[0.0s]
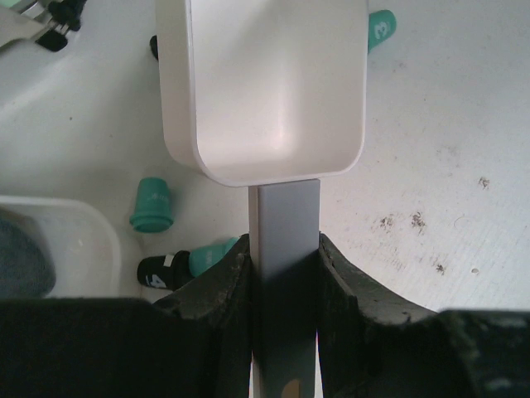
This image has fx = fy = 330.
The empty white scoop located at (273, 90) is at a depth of 15.0 cm.
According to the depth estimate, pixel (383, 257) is 27.0 cm from the camera.
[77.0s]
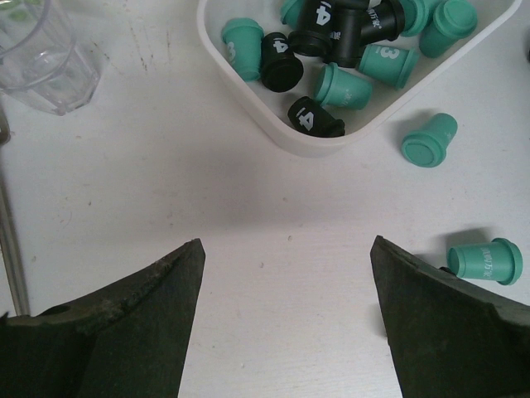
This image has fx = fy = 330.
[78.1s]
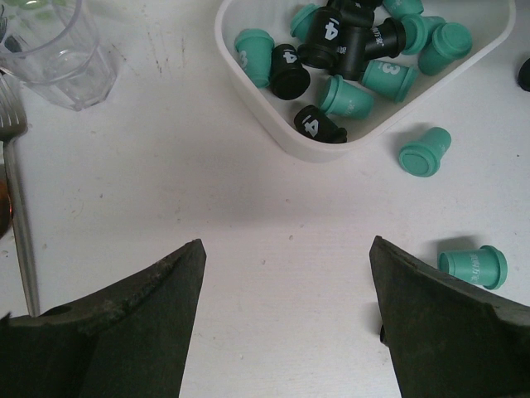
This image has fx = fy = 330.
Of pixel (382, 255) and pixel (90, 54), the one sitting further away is pixel (90, 54).
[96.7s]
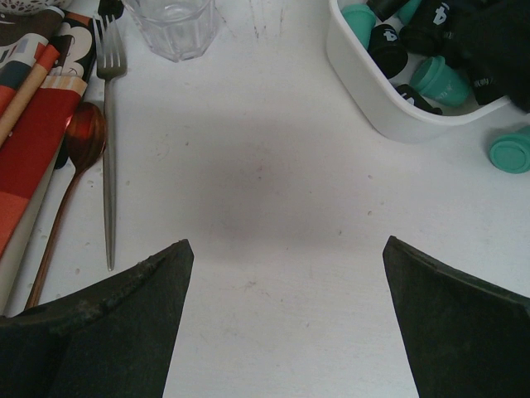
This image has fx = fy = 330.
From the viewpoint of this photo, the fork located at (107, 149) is 27.1 cm away.
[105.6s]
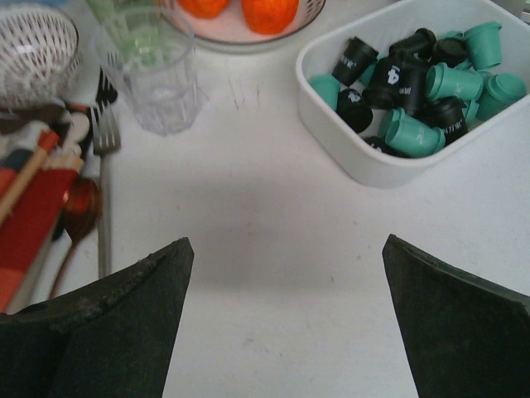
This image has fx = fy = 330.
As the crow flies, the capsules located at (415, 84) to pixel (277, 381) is 29.2 cm.
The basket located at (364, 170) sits 28.2 cm from the camera.
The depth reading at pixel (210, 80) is 36.8 cm.
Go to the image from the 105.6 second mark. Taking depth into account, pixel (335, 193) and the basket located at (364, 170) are 3.7 cm apart.
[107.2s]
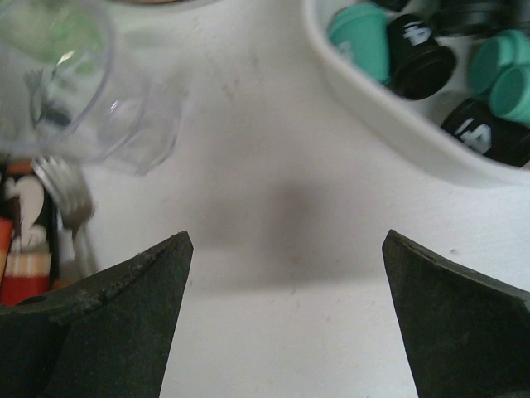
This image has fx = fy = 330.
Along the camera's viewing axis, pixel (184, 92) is 23.7 cm out.
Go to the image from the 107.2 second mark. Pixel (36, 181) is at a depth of 23.4 cm.
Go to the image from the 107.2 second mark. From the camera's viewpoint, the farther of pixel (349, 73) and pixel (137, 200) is pixel (137, 200).
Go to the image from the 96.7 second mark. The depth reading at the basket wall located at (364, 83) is 25.8 cm.
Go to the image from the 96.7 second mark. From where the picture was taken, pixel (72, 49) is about 28.2 cm away.
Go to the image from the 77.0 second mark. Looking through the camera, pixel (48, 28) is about 20.4 cm away.
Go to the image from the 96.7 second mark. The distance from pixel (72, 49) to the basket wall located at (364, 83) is 25.3 cm.
